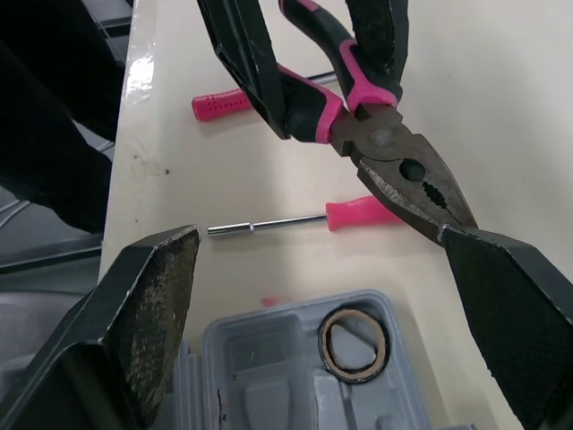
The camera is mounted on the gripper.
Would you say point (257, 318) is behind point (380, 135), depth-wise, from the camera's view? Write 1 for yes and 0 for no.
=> 1
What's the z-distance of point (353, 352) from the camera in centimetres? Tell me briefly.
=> Roughly 21.1 centimetres.
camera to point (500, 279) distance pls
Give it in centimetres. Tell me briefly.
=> Roughly 7.4 centimetres from the viewpoint.
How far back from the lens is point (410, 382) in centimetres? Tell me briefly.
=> That's 20.0 centimetres.
